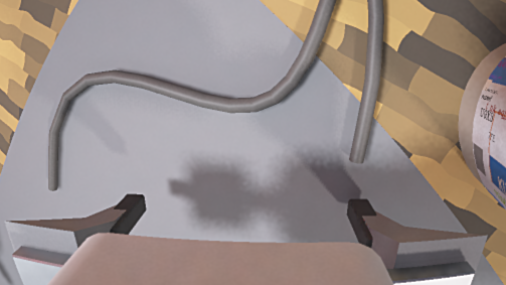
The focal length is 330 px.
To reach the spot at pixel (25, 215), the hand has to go left.
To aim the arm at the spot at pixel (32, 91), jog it 11.9 centimetres left and 4.6 centimetres up.
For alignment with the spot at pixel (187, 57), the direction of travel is left.
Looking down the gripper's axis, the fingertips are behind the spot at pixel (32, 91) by 3.4 centimetres.
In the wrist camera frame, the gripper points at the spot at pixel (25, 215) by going down.
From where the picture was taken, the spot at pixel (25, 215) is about 17.4 centimetres away.
